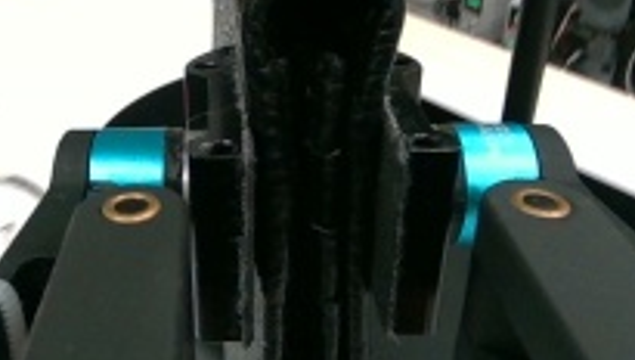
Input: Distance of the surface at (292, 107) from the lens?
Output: Close to 3.5 in.
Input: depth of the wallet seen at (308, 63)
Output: 3.5 in from the camera.
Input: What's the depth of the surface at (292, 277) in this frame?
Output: About 3.8 in.
